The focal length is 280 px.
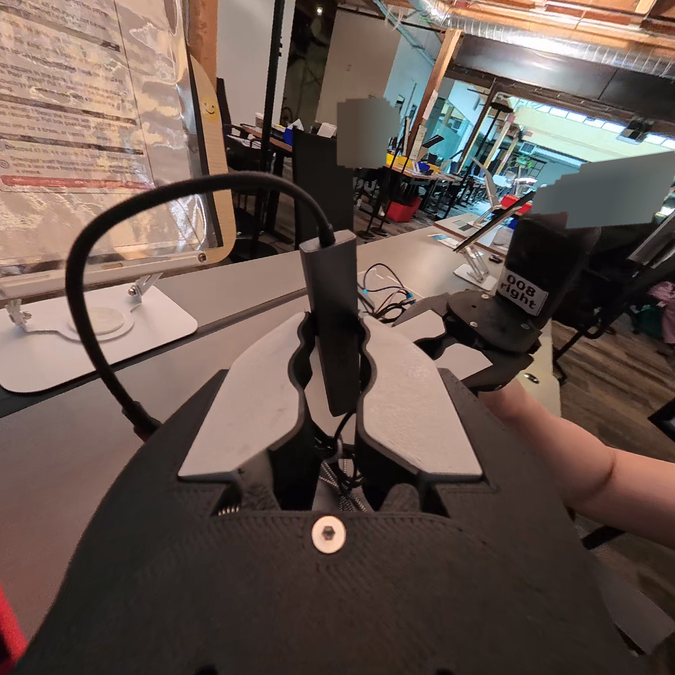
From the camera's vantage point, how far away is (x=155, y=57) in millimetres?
292

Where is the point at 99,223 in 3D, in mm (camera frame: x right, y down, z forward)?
(-63, -30, 75)

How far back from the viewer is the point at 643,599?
0.45 metres

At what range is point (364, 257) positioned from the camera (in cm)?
104.8

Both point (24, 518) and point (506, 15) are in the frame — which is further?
point (506, 15)

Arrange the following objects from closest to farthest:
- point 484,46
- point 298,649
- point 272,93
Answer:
point 298,649 < point 272,93 < point 484,46

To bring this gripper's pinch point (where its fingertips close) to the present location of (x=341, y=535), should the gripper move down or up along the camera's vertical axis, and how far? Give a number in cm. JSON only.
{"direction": "down", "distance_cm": 4.5}

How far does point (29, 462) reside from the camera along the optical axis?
0.27 metres

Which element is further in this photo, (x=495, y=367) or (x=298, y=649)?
(x=495, y=367)

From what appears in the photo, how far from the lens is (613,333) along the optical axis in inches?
132.76

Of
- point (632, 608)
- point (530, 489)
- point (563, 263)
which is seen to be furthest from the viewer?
point (632, 608)

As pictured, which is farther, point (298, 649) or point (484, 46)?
point (484, 46)

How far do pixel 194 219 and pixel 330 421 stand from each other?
1.073 feet

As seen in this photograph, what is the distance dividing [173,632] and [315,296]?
0.321 ft

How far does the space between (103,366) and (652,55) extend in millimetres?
6487

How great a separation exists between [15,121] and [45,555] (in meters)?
0.35

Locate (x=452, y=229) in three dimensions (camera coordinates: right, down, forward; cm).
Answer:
(75.0, -70.4, 185.0)

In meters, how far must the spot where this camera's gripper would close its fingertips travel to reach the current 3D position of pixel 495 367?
0.13

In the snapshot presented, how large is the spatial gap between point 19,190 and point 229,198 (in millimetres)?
215

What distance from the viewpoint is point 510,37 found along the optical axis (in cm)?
427.3

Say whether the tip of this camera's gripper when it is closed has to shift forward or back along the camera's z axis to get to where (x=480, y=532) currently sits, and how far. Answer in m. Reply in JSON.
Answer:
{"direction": "back", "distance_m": 0.090}

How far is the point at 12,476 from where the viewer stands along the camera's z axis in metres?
0.26

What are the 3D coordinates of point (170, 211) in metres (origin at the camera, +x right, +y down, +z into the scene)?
(-0.201, -0.152, 0.341)

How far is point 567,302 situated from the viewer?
1.80 meters

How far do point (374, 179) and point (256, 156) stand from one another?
9.092ft

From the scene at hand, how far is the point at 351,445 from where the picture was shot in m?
0.37

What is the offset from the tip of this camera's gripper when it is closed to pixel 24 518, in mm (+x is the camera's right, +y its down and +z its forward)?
(-261, 160, 93)
